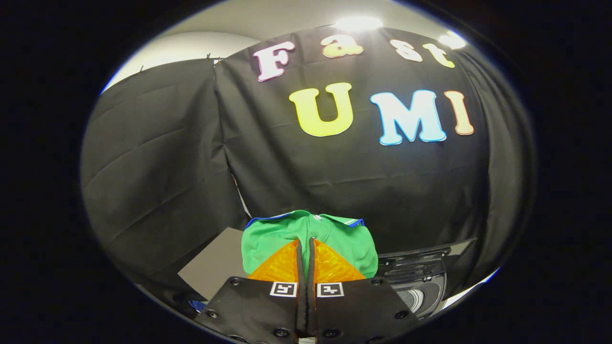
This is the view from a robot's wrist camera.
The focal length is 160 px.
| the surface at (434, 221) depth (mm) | 731 |
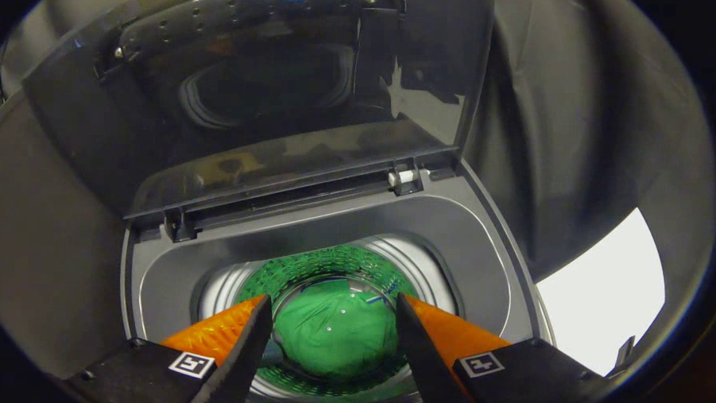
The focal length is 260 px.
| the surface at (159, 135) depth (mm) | 143 |
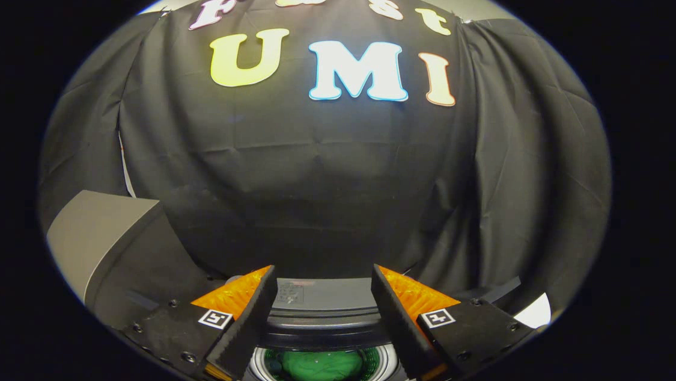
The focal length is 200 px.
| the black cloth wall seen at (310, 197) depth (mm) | 764 |
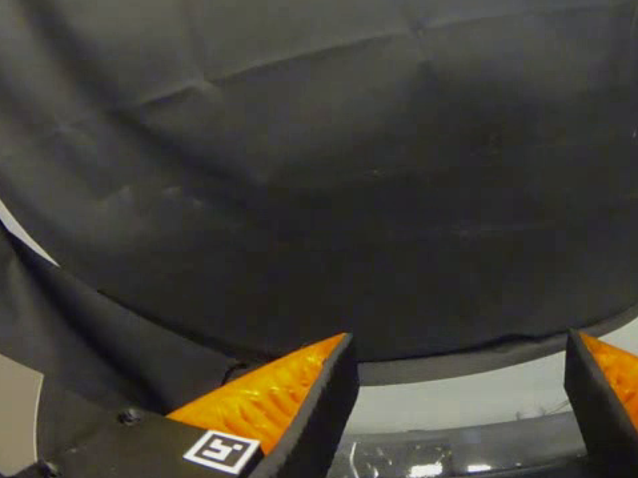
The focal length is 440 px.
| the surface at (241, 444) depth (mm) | 86 |
